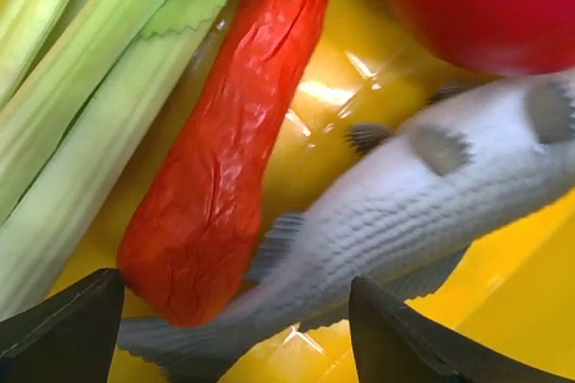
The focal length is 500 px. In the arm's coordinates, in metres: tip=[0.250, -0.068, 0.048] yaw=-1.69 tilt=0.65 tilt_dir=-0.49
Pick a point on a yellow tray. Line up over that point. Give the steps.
Yellow tray: at (552, 289)
Spot straight below the gripper: (231, 289)
Offset right in the picture: about 0.135 m
Offset up in the picture: about -0.020 m
Picture right, in the arm's axes = (cos(yaw), sin(yaw)) = (cos(-1.69), sin(-1.69)) = (-0.119, -0.993)
Picture up, in the arm's axes = (-sin(yaw), cos(yaw)) = (0.993, -0.119)
Move = offset right * picture right + offset up * picture up = 0.135 * (-0.119, -0.993) + (-0.020) * (0.993, -0.119) = (-0.036, -0.132) m
New position = tip + move = (0.250, -0.068) + (-0.036, -0.132) = (0.214, -0.200) m
Distance to move = sqrt((-0.036)^2 + (-0.132)^2) = 0.137 m
Lined up before the move (within 0.02 m)? 0.137 >= 0.02, so no
